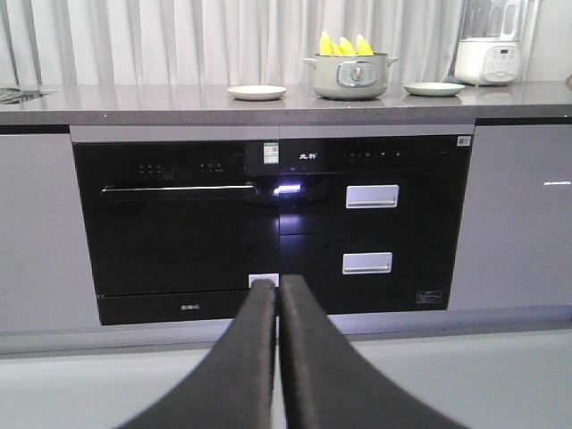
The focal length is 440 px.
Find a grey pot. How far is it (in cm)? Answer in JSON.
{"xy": [349, 79], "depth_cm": 133.5}
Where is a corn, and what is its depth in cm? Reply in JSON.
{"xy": [348, 43], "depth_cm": 150.3}
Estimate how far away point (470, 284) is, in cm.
152.9
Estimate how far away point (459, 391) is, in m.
1.338
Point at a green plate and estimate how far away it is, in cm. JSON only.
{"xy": [433, 88], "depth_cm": 155.5}
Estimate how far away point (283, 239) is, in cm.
141.2
